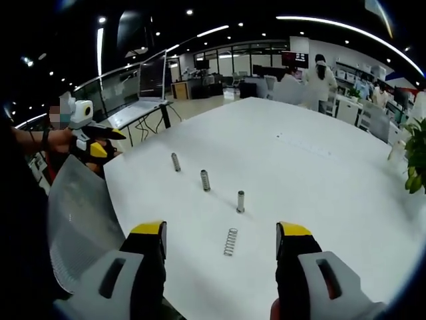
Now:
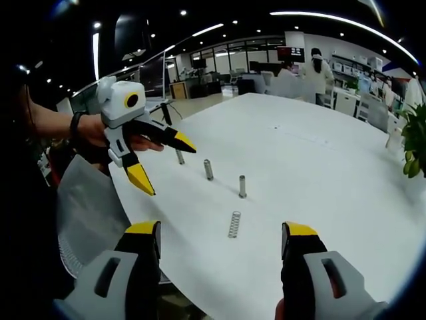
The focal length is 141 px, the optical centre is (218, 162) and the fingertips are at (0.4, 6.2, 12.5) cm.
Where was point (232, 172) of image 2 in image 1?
[230, 183]
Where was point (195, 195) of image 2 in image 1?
[191, 206]
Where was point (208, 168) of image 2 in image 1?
[205, 179]
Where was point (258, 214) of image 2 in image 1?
[256, 231]
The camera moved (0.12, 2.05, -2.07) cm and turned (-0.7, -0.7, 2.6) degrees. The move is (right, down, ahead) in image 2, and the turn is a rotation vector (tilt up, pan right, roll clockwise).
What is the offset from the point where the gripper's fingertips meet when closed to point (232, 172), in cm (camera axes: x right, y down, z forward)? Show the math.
Match in image 1: (230, 183)
Lens distortion: small
Corrected for the turn = (230, 183) rotated by (0.7, 0.7, -2.6) degrees = (233, 181)
Disparity in y = 181 - 172 = 9 px, too small to triangulate
Depth by eye: about 36.6 cm
Right of the camera: about 3.7 cm
Down from the camera: about 2.4 cm
Offset = (right, down, depth) - fingertips = (3.7, 2.4, 36.6) - (0.4, 6.2, 12.5) = (3.3, -3.8, 24.1) cm
Would the fingertips close on that exact spot? no
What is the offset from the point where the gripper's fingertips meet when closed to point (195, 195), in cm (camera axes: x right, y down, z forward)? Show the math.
Match in image 1: (191, 206)
Lens distortion: too large to triangulate
Depth by eye: about 32.2 cm
Right of the camera: about -5.4 cm
Down from the camera: about 7.5 cm
Offset = (right, down, depth) - fingertips = (-5.4, 7.5, 32.2) - (0.4, 6.2, 12.5) = (-5.8, 1.3, 19.7) cm
Would the fingertips close on that exact spot? no
